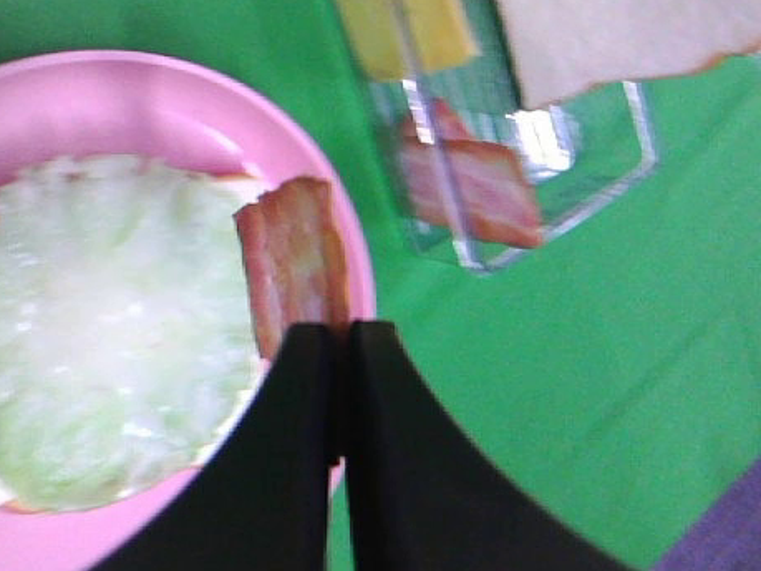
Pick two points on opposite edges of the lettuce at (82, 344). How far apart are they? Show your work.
Real size ≈ 11.5 cm
Edges: (65, 160), (97, 504)
Apparent size = √((97 − 65)² + (504 − 160)²) = 345 px
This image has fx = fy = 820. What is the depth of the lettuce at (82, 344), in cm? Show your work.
Depth = focal length × real size / apparent size = 820 × 11.5 / 345 = 27.3 cm
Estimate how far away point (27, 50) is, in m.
0.29
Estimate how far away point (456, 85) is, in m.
0.41
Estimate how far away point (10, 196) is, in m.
0.26
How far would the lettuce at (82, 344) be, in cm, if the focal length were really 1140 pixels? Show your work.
Depth = focal length × real size / apparent size = 1140 × 11.5 / 345 = 38.0 cm
